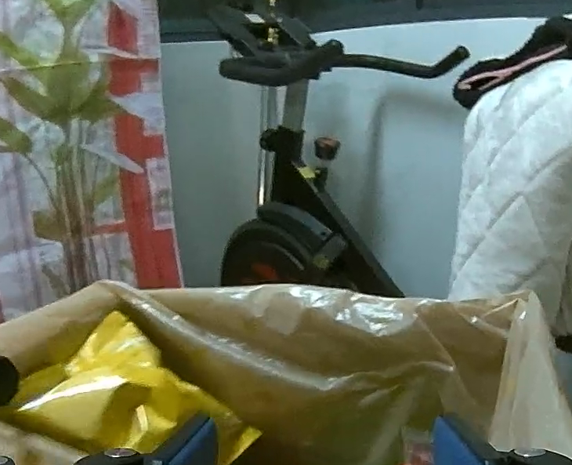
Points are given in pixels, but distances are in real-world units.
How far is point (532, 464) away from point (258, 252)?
130.6cm

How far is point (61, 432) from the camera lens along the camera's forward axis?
0.296m

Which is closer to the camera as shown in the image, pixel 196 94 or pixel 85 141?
pixel 85 141

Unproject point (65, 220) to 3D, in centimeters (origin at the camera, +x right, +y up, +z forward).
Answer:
(-41.4, 2.8, 104.5)

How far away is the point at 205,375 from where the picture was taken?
38.7cm

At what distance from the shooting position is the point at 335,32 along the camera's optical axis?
152.7 cm

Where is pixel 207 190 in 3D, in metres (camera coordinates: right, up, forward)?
(-0.221, 0.120, 1.628)

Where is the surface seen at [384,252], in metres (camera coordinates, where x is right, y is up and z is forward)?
(0.250, -0.049, 1.478)

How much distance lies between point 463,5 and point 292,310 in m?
1.188

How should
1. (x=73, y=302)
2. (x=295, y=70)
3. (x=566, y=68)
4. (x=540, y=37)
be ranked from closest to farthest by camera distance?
1. (x=73, y=302)
2. (x=566, y=68)
3. (x=540, y=37)
4. (x=295, y=70)

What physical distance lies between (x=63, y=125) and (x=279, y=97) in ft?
2.605

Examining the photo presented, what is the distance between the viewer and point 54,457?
0.171 m

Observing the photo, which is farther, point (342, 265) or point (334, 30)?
point (334, 30)

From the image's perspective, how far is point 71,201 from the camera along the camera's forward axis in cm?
104.6

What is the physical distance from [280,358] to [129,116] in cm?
84.3

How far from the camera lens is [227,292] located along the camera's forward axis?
38.8cm

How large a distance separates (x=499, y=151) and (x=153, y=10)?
2.397 ft

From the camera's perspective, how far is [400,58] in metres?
1.324

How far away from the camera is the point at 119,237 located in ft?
3.677

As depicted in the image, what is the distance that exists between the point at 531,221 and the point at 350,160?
2.933ft

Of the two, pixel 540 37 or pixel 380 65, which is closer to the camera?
pixel 540 37

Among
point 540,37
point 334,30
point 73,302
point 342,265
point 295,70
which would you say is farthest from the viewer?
point 334,30

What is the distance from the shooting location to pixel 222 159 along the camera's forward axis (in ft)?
5.391
